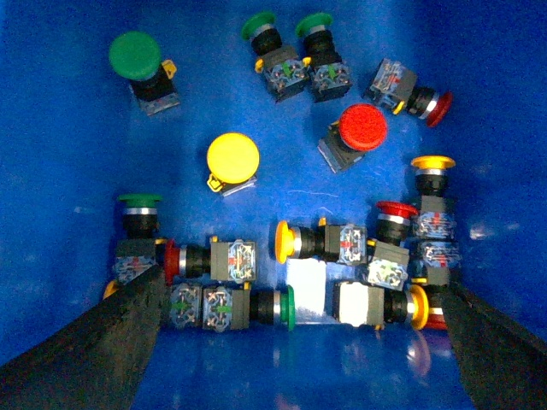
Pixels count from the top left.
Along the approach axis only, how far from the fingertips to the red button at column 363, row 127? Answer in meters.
0.180 meters.
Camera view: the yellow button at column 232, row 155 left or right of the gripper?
Left.
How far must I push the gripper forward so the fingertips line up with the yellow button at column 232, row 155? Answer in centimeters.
15.9 centimeters.
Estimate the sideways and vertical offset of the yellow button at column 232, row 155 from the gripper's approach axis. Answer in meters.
0.038 meters to the left and 0.022 meters down.
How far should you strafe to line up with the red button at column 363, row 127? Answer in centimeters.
6.1 centimeters to the right.
